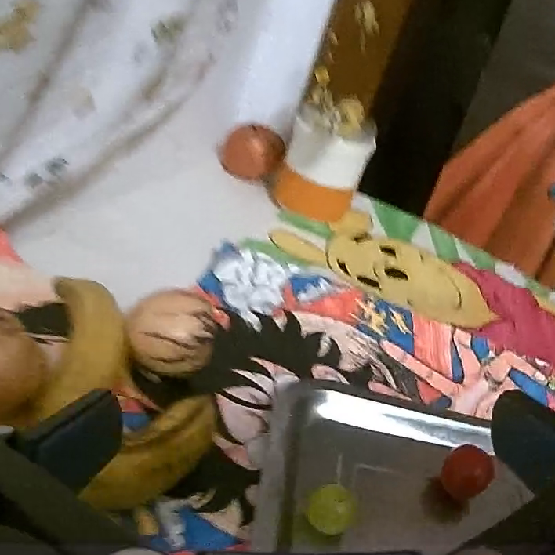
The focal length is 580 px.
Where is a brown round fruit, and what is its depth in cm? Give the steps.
Pixel: (251, 154)
Edge pixels: (237, 177), (267, 127)
Size in the image = √((267 - 237)² + (177 - 127)²) = 58 px
True size ≈ 6.2 cm
Distance = focal length × true size / size in the image = 580 × 6.2 / 58 = 62.0 cm
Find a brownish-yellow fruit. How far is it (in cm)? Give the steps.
Pixel: (172, 328)
Edge pixels: (127, 333), (215, 333)
Size in the image = 215 - 127 = 88 px
True size ≈ 4.8 cm
Distance = focal length × true size / size in the image = 580 × 4.8 / 88 = 31.6 cm
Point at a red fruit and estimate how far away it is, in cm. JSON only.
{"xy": [468, 469], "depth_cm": 29.8}
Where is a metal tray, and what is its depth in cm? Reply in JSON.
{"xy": [364, 441], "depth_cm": 32.7}
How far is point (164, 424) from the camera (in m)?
0.26
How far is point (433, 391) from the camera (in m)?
0.39
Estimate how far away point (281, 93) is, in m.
0.65
